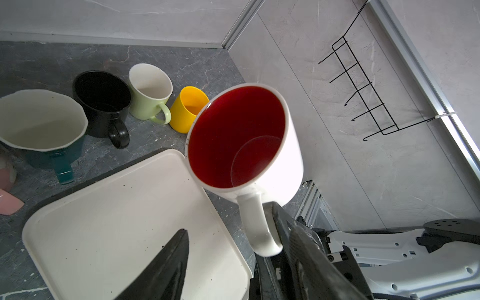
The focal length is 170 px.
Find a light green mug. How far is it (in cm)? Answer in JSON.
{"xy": [149, 81], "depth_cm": 37.5}
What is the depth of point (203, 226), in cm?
40.1
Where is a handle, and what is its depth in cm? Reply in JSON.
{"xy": [260, 230], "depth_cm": 9.7}
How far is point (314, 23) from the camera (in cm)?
59.6
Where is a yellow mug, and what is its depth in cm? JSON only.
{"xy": [192, 99], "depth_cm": 44.0}
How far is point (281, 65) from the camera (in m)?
0.708
